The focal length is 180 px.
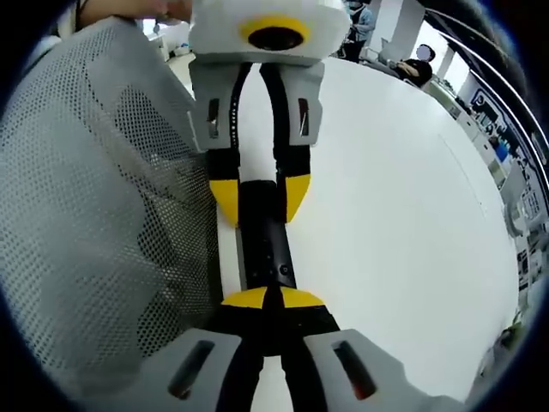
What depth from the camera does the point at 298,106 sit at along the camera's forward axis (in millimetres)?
113

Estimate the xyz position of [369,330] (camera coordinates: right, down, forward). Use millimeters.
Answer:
(92, 118, 123)

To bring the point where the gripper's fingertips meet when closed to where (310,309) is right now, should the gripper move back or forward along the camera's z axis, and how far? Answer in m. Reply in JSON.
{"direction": "back", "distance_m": 0.050}

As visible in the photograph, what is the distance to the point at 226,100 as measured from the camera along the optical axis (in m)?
0.102

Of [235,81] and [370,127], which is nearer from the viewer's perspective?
[235,81]

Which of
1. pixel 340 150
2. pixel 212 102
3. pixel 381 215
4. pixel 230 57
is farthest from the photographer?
pixel 340 150

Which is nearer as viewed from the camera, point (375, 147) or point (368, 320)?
point (368, 320)

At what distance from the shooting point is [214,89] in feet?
0.314

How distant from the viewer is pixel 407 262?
158mm

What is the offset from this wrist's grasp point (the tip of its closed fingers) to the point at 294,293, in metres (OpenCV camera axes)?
(0.002, -0.004, -0.029)

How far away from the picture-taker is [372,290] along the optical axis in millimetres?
143

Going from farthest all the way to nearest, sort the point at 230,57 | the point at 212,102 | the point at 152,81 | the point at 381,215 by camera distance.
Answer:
the point at 381,215
the point at 152,81
the point at 212,102
the point at 230,57

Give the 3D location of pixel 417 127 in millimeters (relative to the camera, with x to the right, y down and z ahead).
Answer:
(367, -199, 315)

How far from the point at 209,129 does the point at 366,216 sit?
176mm

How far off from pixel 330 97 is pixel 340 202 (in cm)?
25.1

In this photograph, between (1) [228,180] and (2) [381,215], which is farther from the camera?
(2) [381,215]

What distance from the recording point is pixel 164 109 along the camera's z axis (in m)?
0.147

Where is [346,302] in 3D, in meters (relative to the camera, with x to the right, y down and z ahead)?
(0.068, 0.088, 0.138)

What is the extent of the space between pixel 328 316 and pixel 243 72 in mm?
149

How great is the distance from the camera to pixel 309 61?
87 millimetres

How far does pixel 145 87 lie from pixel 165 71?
0.036 m

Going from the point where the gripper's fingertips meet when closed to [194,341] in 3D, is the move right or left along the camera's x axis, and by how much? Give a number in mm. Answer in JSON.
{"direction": "left", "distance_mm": 41}

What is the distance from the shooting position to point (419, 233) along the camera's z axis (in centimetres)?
17.6

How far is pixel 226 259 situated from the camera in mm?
149

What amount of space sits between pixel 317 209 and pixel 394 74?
235.9 cm

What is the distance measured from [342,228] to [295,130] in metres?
0.107

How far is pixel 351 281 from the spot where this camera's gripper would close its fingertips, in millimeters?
67
